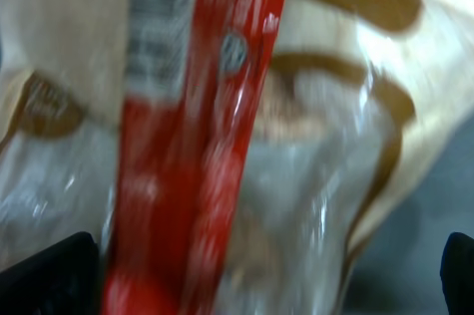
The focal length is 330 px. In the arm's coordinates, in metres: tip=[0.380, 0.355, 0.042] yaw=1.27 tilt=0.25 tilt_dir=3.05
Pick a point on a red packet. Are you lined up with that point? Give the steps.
Red packet: at (207, 1)
Spot straight below the gripper: (262, 238)
Error right in the picture ≈ -0.016 m
Error up in the picture ≈ 0.071 m
Picture right, in the arm's axes = (cos(yaw), sin(yaw)) = (cos(1.27), sin(1.27)) = (0.296, 0.955)
Picture up, in the arm's axes = (-sin(yaw), cos(yaw)) = (-0.955, 0.296)
Move = error right × picture right + error up × picture up = -0.016 × (0.296, 0.955) + 0.071 × (-0.955, 0.296) = (-0.073, 0.006) m
New position = tip + move = (0.380, 0.355) + (-0.073, 0.006) = (0.307, 0.361) m
Distance to move = √((-0.073)² + 0.006²) = 0.073 m
Lined up (within 0.02 m)? 0.073 ≥ 0.02, so no
